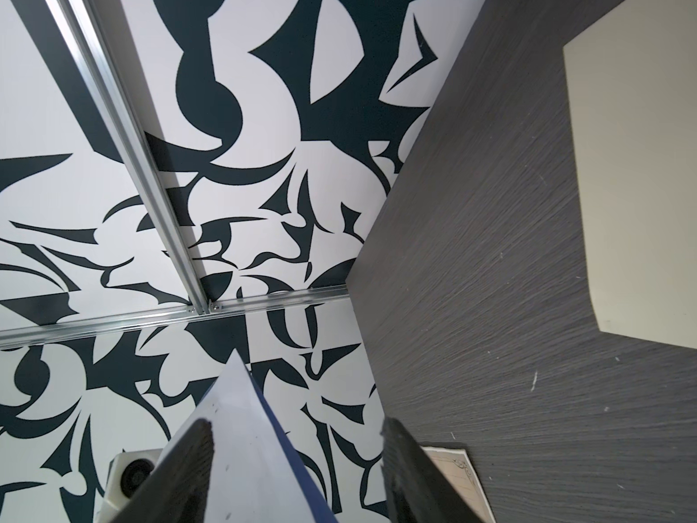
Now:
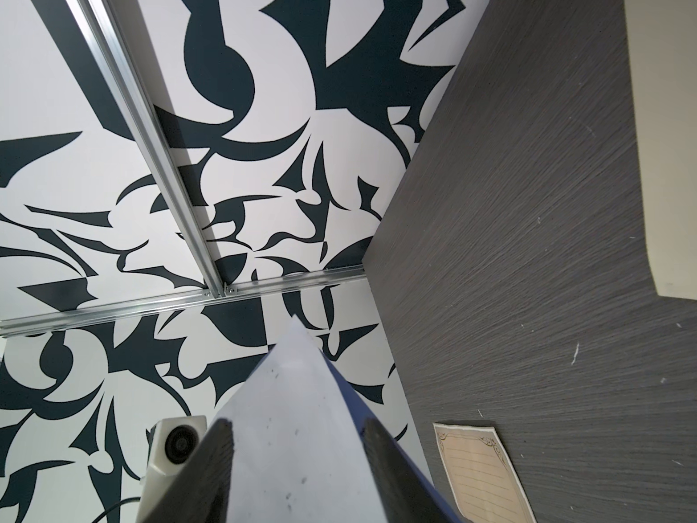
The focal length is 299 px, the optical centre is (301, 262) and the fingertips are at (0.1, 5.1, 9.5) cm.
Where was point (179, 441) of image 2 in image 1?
[136, 474]
